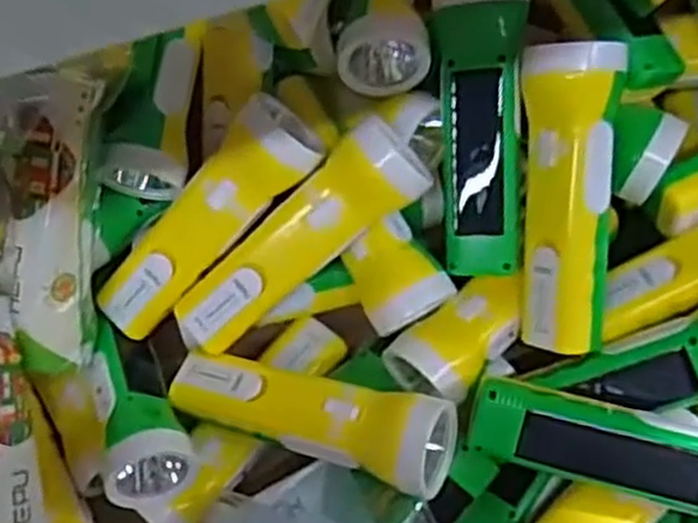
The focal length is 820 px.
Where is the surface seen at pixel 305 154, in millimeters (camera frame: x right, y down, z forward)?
(-25, -59, 453)

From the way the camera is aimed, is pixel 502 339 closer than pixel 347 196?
No

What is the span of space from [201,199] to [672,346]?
0.266 metres

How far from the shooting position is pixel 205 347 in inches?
19.18

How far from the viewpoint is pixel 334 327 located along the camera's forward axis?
0.546m

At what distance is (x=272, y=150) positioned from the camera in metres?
0.444

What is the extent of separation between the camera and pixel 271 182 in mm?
455

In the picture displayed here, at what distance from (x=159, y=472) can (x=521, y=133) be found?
278mm

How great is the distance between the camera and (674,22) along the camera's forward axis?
51.0 cm

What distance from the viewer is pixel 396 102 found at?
1.614ft

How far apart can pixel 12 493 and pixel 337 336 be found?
0.712 feet

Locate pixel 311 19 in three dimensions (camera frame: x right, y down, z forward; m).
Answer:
(-0.022, -0.132, 0.451)

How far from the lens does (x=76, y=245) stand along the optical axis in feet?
1.456

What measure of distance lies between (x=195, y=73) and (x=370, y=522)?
0.923 ft

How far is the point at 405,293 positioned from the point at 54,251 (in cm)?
19.9

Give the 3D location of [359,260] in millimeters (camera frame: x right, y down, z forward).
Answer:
(5, 0, 485)

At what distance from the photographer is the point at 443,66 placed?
471mm

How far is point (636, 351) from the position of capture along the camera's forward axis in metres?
0.457

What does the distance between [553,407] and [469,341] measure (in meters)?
0.065
